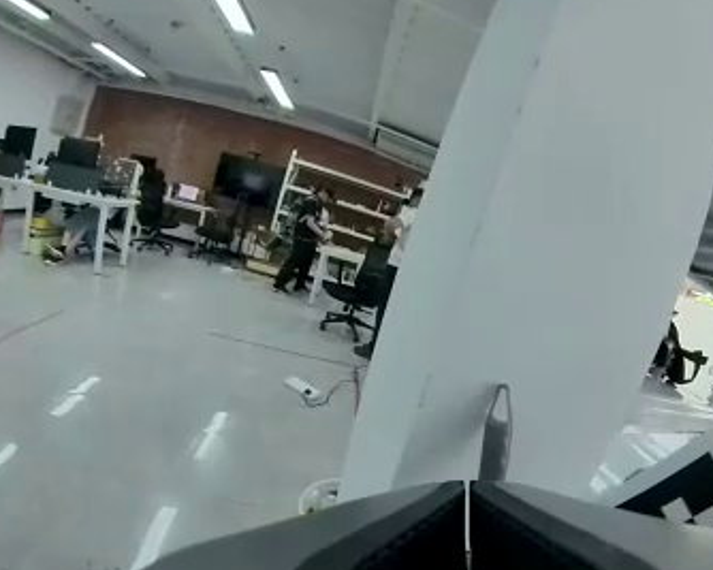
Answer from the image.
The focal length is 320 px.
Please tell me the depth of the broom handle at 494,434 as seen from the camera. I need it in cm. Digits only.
18.8

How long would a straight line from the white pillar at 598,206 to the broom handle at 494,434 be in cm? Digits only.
18.1

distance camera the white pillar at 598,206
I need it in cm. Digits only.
18.1

